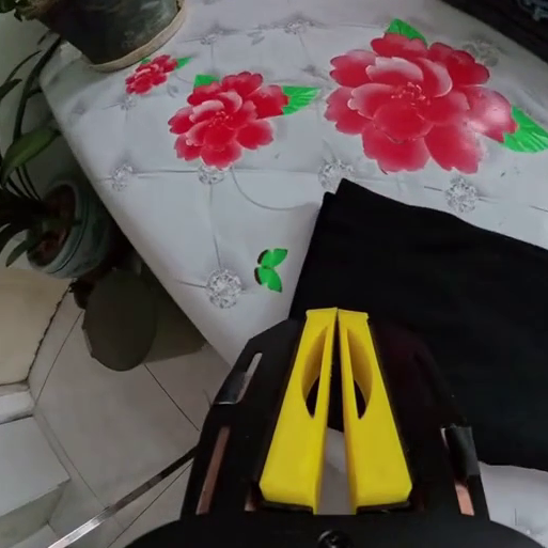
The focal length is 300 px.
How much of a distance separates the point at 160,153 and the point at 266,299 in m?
0.229

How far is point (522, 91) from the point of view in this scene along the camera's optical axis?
0.260 m

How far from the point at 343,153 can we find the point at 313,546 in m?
0.321

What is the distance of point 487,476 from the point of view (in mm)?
198

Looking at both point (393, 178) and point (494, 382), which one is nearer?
point (494, 382)

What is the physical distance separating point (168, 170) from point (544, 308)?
17.04 inches

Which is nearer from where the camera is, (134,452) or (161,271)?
(161,271)

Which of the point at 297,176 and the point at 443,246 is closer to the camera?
the point at 443,246

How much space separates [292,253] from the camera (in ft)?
0.938

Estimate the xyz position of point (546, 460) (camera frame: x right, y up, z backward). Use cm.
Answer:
(24.8, -17.4, -16.4)

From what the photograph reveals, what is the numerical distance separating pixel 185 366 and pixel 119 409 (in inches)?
20.33

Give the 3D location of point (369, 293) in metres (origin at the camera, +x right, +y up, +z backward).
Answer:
(0.082, -0.016, -0.253)

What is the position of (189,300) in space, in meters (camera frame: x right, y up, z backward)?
(-0.089, -0.026, -0.315)

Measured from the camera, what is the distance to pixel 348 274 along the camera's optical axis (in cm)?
26.1

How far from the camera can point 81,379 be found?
4.990ft

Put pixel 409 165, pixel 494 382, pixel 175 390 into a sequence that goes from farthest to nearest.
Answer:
1. pixel 175 390
2. pixel 409 165
3. pixel 494 382

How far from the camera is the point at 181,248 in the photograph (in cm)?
31.9

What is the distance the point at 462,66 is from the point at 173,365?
1484mm

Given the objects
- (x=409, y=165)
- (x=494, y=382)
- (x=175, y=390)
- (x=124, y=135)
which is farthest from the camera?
(x=175, y=390)

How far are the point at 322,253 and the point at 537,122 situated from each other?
12.74 inches

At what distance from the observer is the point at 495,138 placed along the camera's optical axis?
0.260m

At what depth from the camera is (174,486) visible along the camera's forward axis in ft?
4.235

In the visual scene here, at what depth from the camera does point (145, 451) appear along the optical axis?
1365 millimetres
